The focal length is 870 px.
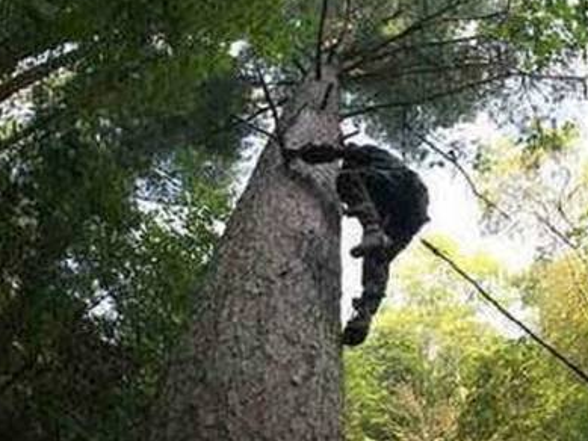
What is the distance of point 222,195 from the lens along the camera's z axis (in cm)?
1006

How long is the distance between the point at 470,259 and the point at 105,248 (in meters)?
9.13

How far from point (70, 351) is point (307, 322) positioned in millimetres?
2457

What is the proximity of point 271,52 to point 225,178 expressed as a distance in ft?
20.1

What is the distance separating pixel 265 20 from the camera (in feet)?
17.1

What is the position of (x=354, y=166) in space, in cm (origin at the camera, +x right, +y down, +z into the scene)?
(43, -39, 623)

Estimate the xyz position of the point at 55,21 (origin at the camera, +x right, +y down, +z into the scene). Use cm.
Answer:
(-126, -105, 470)

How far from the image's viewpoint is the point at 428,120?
10.2 meters

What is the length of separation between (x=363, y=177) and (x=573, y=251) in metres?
5.23

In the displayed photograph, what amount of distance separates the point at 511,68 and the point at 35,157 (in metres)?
5.68

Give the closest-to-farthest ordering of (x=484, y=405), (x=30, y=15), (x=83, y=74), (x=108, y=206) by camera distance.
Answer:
(x=30, y=15) < (x=83, y=74) < (x=108, y=206) < (x=484, y=405)

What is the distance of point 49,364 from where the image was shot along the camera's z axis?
6.22 metres

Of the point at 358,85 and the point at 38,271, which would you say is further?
the point at 358,85

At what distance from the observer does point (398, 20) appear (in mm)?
10134

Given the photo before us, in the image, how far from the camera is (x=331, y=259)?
6.00m

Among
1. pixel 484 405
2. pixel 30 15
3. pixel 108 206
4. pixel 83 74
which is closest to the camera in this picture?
pixel 30 15

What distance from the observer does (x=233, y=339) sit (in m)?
4.98

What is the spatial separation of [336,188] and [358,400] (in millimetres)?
5053

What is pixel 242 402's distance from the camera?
4.56 meters

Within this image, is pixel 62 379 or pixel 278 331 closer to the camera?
pixel 278 331

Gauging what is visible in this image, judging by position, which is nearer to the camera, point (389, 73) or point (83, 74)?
point (83, 74)

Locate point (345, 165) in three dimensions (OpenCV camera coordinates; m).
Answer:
(0.38, -0.41, 6.40)

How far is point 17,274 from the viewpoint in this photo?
621 centimetres
